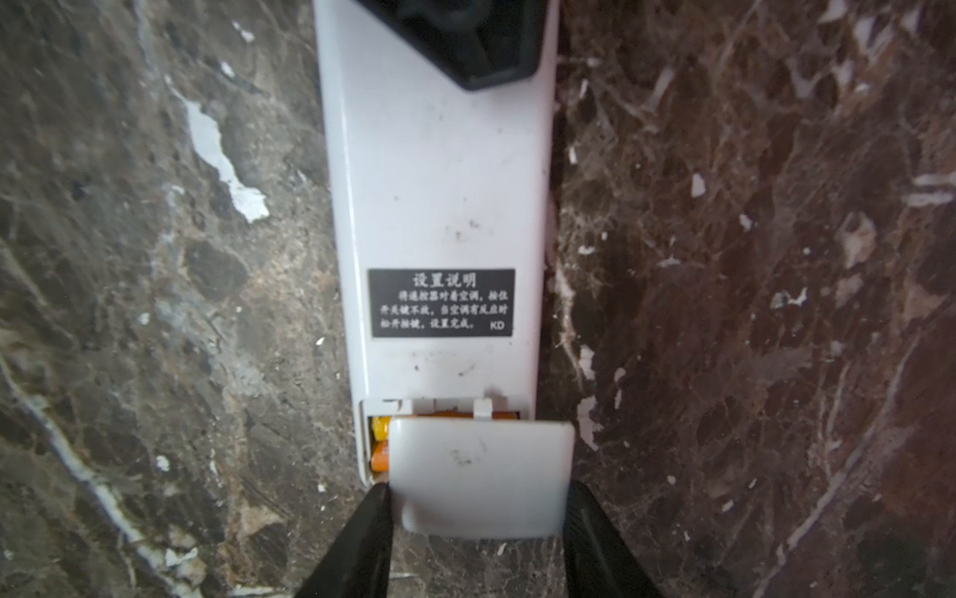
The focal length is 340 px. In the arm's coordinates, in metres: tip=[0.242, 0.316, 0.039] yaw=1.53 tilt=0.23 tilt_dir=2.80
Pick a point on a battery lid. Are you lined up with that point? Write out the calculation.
Battery lid: pixel (479, 476)
Spot straight below the gripper: (470, 503)
Gap right in the picture ≈ 0.002 m
Gap up in the picture ≈ 0.011 m
Picture right, in the arm's axes = (cos(yaw), sin(yaw)) = (cos(1.53), sin(1.53)) = (0.041, 0.999)
Picture up, in the arm's axes = (-sin(yaw), cos(yaw)) = (-0.999, 0.041)
Move = gap right · picture right + gap up · picture up = 0.002 · (0.041, 0.999) + 0.011 · (-0.999, 0.041) = (-0.011, 0.002) m
Target = tip + move = (0.242, 0.316) + (-0.011, 0.002) = (0.231, 0.318) m
Distance to move = √((-0.011)² + 0.002²) = 0.011 m
Lined up (within 0.02 m)? 0.011 < 0.02, so yes
